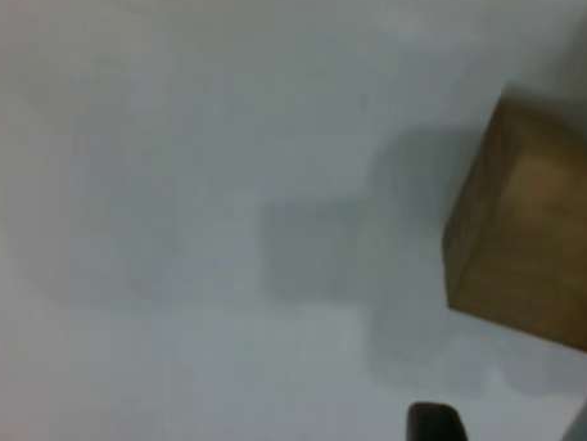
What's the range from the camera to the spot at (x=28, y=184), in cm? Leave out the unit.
21.2
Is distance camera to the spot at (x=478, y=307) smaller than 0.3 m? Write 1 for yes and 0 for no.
1
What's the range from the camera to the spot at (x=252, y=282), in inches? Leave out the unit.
8.4
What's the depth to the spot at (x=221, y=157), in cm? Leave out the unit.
20.1
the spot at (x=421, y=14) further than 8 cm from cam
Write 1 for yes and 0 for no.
1
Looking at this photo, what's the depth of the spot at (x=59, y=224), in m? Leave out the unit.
0.215
